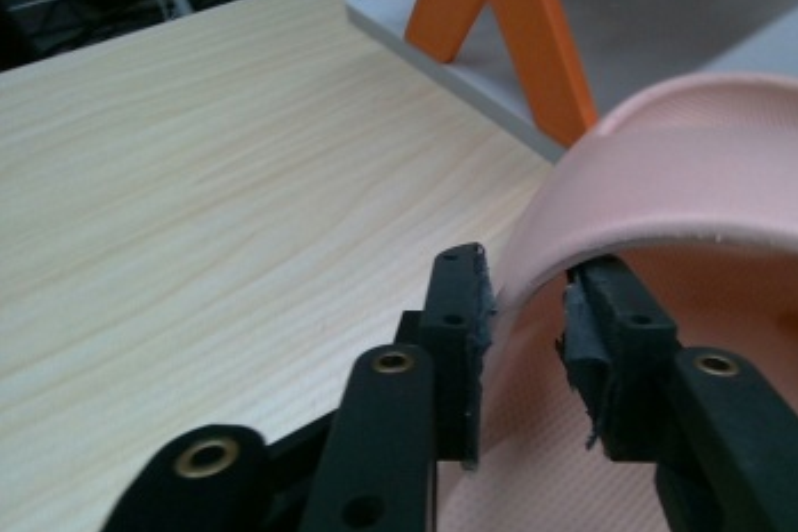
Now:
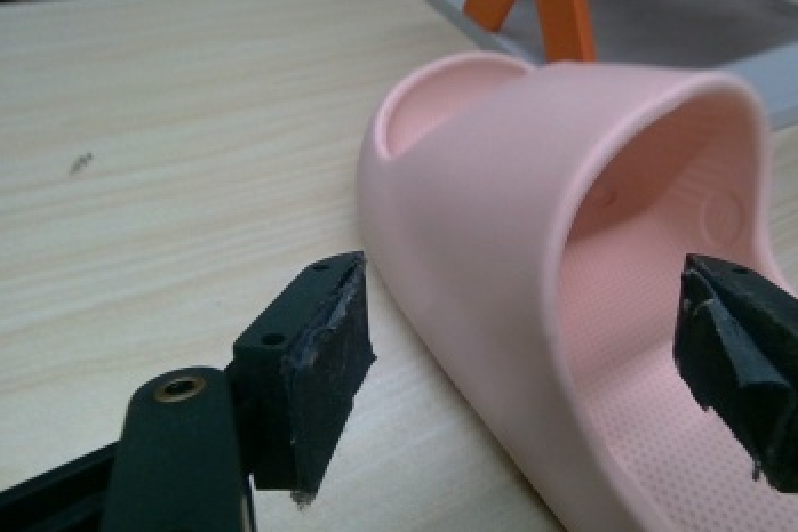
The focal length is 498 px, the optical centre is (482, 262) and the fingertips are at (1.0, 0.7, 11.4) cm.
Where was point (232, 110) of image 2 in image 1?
[153, 236]
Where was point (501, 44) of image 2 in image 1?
[459, 77]
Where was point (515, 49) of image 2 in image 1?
[477, 81]
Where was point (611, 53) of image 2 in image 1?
[596, 67]
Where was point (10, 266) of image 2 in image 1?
out of view
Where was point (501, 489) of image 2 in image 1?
out of view
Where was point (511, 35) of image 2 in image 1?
[468, 63]
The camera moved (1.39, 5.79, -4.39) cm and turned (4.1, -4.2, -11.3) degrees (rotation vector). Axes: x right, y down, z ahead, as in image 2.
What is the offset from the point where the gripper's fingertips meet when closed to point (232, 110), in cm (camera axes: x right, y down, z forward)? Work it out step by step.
In image 1: (153, 236)
Lens distortion: small
With the camera's turn undone = (153, 236) rotated by (-4.1, 4.2, 11.3) degrees = (212, 214)
Parallax in y = 214 - 110 = 104 px
Pixels from centre = 214 - 262 = -48 px
Depth = (focal length · move down - pixels from centre · move ahead) / parallax = (498 · 5.79 - (-48) · (-4.39)) / 104 = (2883.42 - 210.72) / 104 = 2672.7 / 104 = 25.7 cm
Right of the camera = (x - centre x) · depth / focal length = (232 - 482) · 25.7 / 498 = -12.9 cm
Down from the camera = (y - centre y) · depth / focal length = (110 - 262) · 25.7 / 498 = -7.8 cm
From the fingertips = (right, down, depth) - fingertips = (-12.9, -7.8, 25.7) - (1.0, 0.7, 11.4) = (-13.9, -8.5, 14.3) cm
Is that point where the fingertips would close? no
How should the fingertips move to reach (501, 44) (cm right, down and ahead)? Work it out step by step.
In image 1: (459, 77)
Lens distortion: small
With the camera's turn undone = (459, 77) rotated by (-4.1, 4.2, 11.3) degrees = (528, 119)
Parallax in y = 119 - 44 = 75 px
Pixels from centre = 119 - 262 = -143 px
Depth = (focal length · move down - pixels from centre · move ahead) / parallax = (498 · 5.79 - (-143) · (-4.39)) / 75 = (2883.42 - 627.77) / 75 = 2255.65 / 75 = 30.1 cm
Right of the camera ≈ 1.2 cm
Down from the camera ≈ -13.3 cm
From the fingertips = (right, down, depth) - fingertips = (1.2, -13.3, 30.1) - (1.0, 0.7, 11.4) = (0.2, -14.0, 18.7) cm
Is that point where the fingertips would close? no
